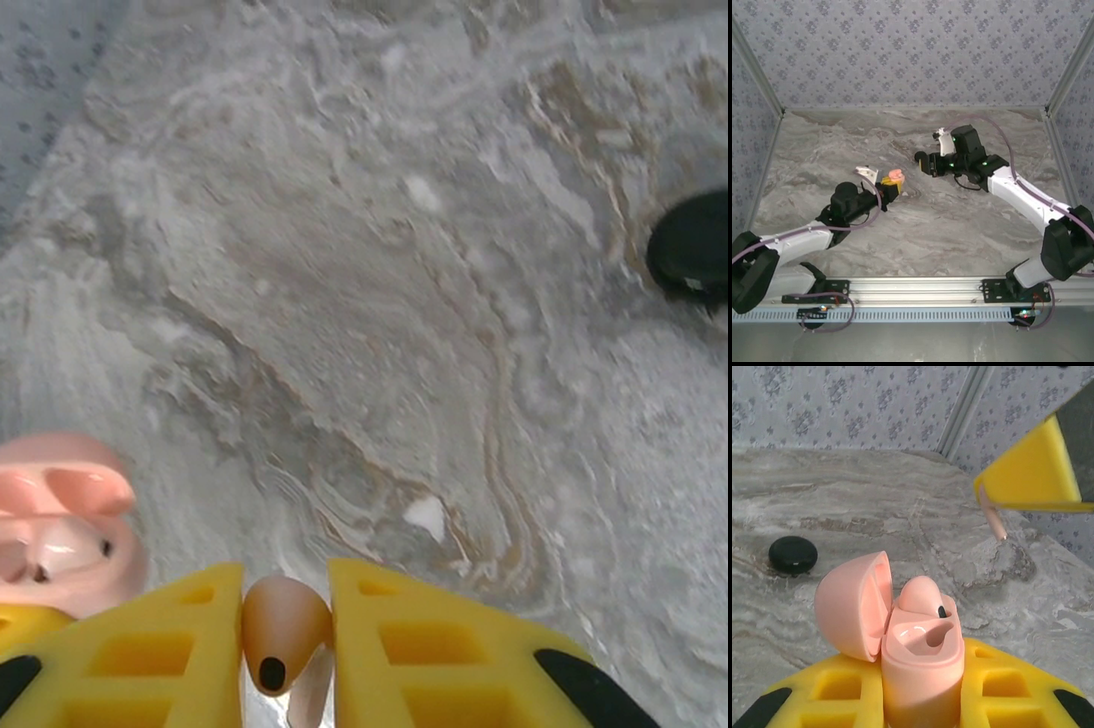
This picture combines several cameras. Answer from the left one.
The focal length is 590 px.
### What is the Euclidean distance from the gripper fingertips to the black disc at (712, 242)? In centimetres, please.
About 23.6 cm straight-line.

